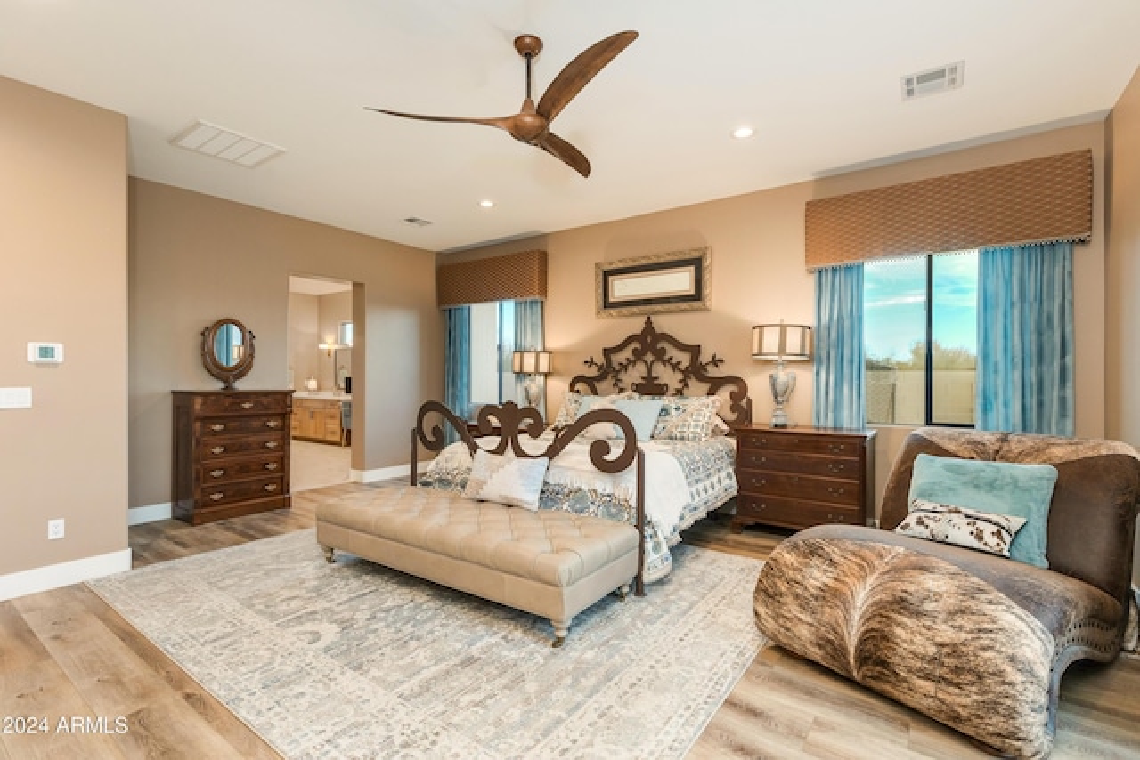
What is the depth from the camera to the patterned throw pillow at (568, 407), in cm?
542.2
